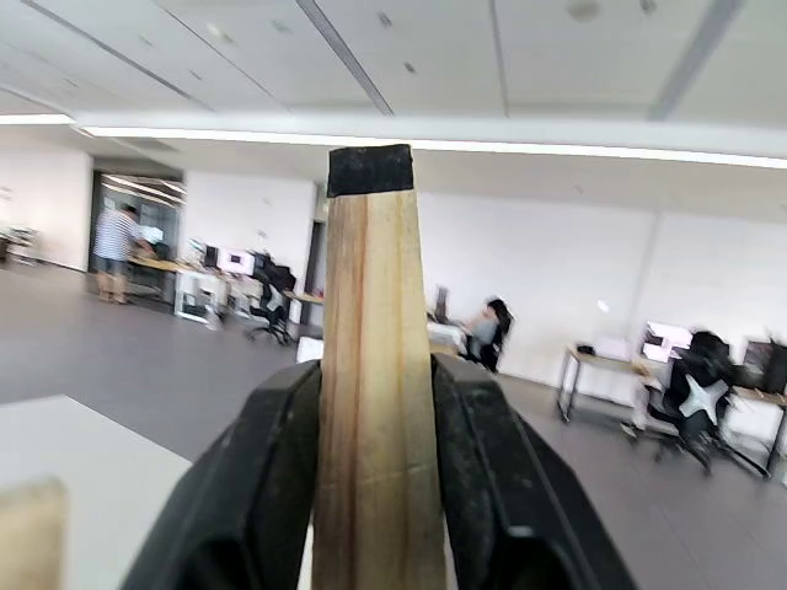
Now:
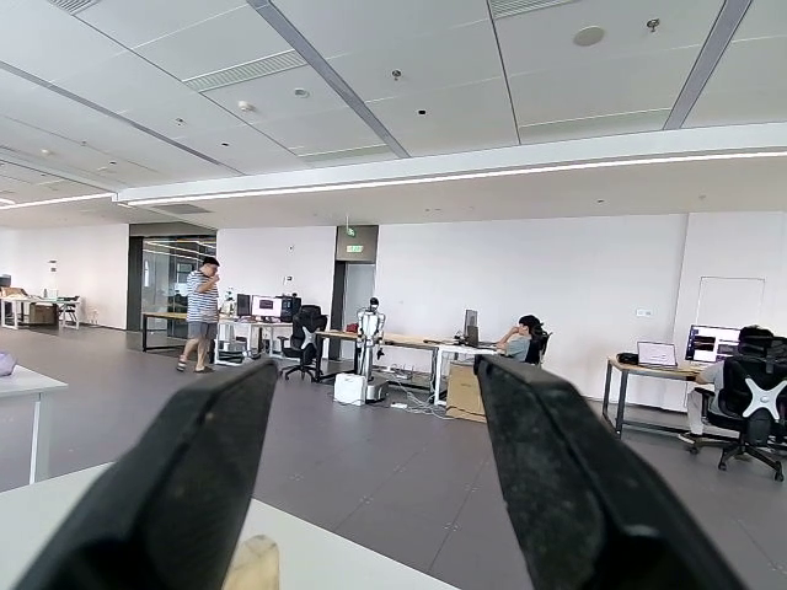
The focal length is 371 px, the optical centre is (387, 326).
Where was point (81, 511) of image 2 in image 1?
on the gripper
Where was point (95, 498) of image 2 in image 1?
on the gripper
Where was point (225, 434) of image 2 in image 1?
on the gripper
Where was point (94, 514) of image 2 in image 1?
on the gripper
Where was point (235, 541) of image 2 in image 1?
on the gripper
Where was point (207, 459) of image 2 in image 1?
on the gripper
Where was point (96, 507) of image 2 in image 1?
on the gripper
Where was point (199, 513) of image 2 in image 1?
on the gripper
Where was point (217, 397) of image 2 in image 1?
on the gripper
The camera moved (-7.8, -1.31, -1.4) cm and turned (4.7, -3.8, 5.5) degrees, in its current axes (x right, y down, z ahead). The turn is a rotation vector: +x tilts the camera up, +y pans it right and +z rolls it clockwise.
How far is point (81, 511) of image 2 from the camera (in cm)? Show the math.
Same point in image 1: it moves with the camera, so can't triangulate
Depth ≈ 5.1 cm
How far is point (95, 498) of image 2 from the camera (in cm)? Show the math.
Same point in image 1: it moves with the camera, so can't triangulate
Depth ≈ 5.2 cm
